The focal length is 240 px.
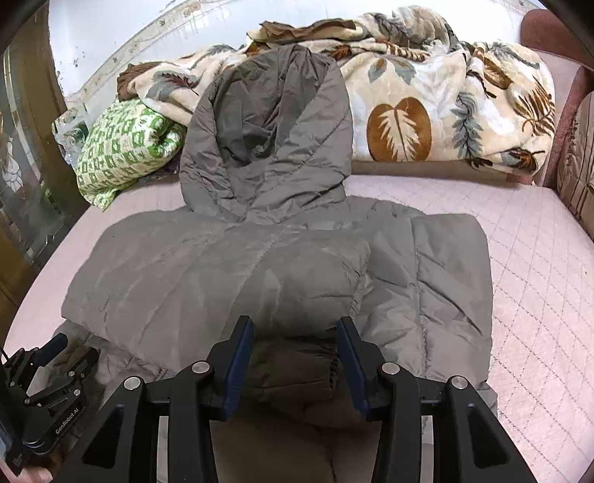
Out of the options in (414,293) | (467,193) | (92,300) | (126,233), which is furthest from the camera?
(467,193)

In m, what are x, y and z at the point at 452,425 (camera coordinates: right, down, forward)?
(0.046, 0.051, 0.042)

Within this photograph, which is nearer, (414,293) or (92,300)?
(414,293)

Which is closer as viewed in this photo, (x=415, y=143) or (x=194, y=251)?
(x=194, y=251)

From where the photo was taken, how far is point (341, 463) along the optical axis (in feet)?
0.300

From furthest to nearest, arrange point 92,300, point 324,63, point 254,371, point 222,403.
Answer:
point 324,63
point 92,300
point 254,371
point 222,403

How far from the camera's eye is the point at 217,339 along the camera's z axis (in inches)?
5.12

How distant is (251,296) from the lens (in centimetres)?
14.4

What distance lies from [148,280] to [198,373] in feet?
0.505

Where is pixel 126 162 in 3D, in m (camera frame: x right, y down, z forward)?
(-0.393, -0.193, 0.432)

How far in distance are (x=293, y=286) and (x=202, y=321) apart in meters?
0.064

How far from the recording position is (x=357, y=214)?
0.826 ft

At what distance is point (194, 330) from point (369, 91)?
1.342 ft

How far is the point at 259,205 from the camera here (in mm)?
288

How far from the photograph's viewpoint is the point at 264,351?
0.412 ft

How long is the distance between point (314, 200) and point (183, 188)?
199mm

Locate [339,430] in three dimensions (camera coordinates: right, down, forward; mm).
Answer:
(27, 114, 110)

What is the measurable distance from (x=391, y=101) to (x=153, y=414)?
0.439m

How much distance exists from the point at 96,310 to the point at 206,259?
13.6 centimetres

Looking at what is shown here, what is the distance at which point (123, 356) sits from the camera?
0.549 feet

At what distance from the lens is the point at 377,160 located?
369 mm

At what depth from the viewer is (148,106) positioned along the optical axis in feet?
1.289

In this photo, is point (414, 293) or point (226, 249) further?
point (226, 249)
